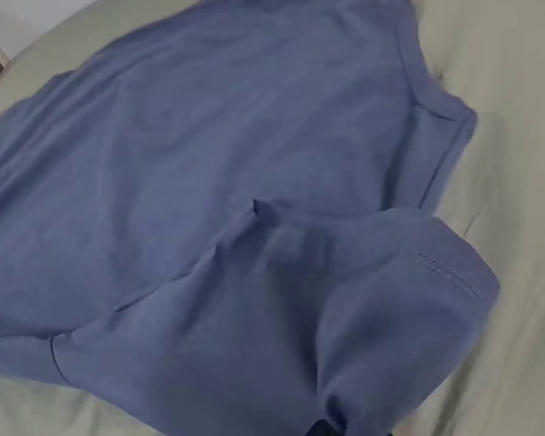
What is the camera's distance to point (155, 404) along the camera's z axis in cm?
15.1

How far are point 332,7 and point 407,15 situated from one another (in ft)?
0.236

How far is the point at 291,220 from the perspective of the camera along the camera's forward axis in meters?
0.176

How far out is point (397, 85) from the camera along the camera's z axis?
0.762ft

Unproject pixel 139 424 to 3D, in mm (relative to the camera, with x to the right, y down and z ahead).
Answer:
(-74, 102, 161)

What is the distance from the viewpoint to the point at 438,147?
0.649ft

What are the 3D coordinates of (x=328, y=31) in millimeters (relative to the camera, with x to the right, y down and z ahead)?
(42, -164, 290)

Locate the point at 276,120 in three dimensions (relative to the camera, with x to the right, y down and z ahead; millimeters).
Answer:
(1, -65, 236)

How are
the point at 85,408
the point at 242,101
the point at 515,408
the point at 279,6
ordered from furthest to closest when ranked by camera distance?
the point at 279,6, the point at 242,101, the point at 85,408, the point at 515,408

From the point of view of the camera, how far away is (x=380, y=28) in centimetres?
27.4

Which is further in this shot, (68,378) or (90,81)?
(90,81)

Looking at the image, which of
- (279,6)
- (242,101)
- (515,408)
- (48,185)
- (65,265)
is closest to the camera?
(515,408)

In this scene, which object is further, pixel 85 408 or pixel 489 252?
pixel 85 408

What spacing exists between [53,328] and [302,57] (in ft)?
0.868

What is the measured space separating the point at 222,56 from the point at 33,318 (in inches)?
10.21

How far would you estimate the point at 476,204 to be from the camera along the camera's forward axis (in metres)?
0.174

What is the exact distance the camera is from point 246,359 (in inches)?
5.78

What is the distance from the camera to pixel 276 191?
0.646ft

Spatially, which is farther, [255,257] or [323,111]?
[323,111]

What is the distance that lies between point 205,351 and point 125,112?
0.230m

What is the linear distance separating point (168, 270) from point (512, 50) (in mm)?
318

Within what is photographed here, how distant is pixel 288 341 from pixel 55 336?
15.7 centimetres

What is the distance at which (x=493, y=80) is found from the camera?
0.230m
